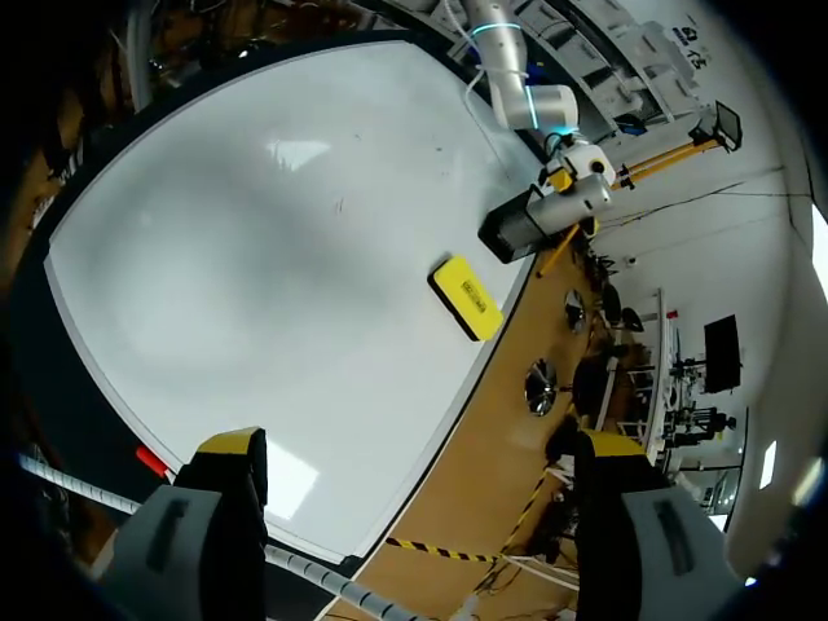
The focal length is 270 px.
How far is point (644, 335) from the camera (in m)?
2.752
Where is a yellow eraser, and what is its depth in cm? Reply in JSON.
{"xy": [456, 283], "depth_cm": 32.7}
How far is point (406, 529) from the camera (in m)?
1.019
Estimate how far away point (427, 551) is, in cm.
103.1
